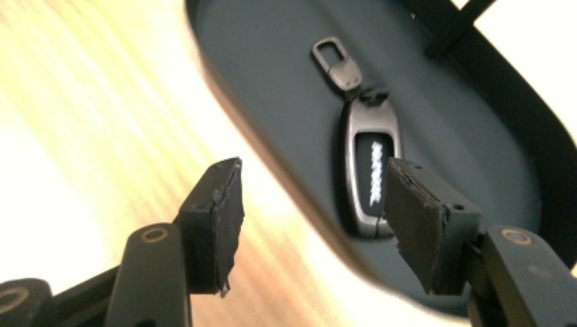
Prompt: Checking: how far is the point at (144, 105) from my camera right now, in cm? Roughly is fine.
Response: 19

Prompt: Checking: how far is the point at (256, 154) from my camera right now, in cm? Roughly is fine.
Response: 19

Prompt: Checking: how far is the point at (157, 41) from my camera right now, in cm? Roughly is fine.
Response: 20

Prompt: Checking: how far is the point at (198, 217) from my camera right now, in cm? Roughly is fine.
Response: 7

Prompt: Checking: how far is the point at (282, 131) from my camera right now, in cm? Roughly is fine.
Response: 20

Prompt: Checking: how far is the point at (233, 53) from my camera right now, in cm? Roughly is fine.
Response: 21

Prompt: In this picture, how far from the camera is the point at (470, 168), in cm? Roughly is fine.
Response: 20

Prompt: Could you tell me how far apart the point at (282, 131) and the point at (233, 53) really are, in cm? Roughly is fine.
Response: 7

